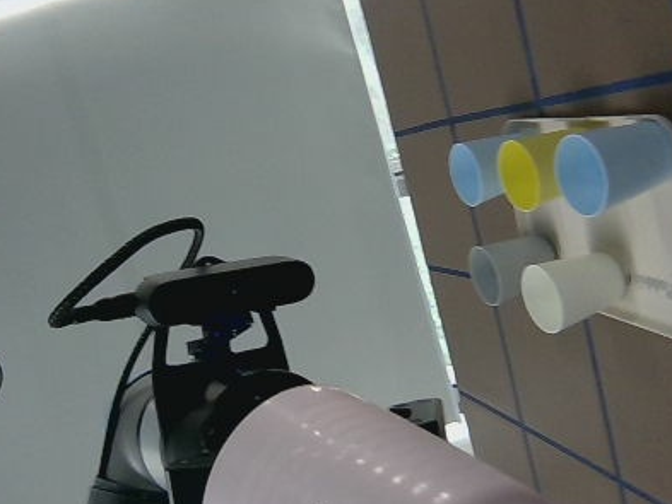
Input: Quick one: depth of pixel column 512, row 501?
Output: ~8.6 in
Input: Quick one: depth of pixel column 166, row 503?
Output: ~17.6 in
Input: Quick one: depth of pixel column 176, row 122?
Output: ~80.7 in
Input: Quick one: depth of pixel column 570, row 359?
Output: ~41.3 in
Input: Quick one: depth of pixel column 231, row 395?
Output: ~13.4 in
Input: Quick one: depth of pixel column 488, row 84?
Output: ~40.5 in
